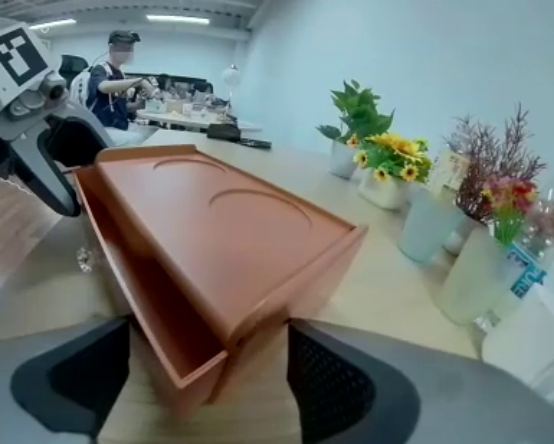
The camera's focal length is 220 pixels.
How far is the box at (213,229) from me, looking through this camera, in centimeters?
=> 13.4
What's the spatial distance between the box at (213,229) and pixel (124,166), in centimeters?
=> 14.3
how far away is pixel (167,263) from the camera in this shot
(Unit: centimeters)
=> 11.0
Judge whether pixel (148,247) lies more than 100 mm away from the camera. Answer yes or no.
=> yes
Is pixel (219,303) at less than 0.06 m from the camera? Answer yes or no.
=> no
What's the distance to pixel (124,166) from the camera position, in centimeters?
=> 18.5
